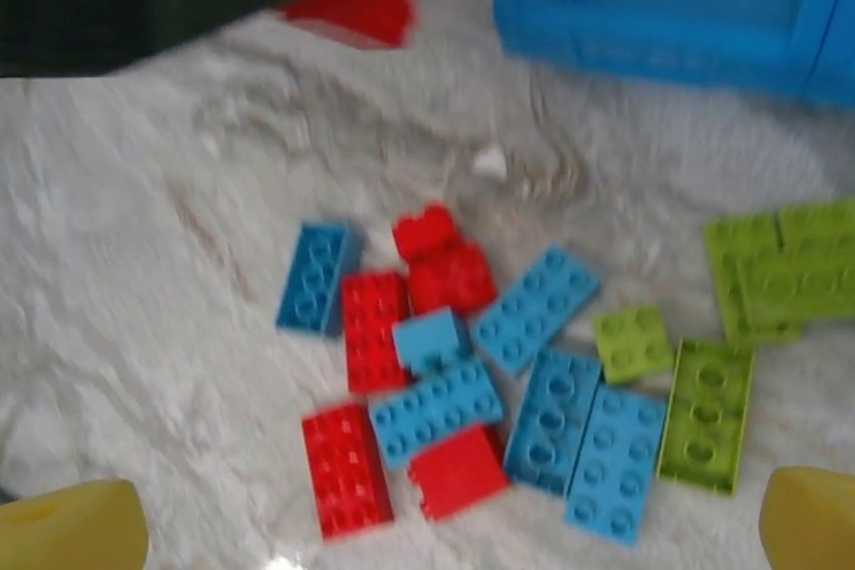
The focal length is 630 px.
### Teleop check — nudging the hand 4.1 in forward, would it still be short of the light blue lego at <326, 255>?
yes

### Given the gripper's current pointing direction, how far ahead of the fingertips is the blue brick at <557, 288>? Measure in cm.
Roughly 20.7 cm ahead of the tips.

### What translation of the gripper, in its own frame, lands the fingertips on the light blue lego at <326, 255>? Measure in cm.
The gripper should go 6.8 cm left, 7.6 cm down and 25.7 cm forward.

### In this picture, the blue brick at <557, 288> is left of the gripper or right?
Pretty sure it's right.

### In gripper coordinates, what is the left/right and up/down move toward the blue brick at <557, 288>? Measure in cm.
The in-plane displacement from the gripper axis to the blue brick at <557, 288> amounts to 5.5 cm right and 7.1 cm down.

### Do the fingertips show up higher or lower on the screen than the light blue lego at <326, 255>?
In the photo, the fingertips appear lower than the light blue lego at <326, 255>.

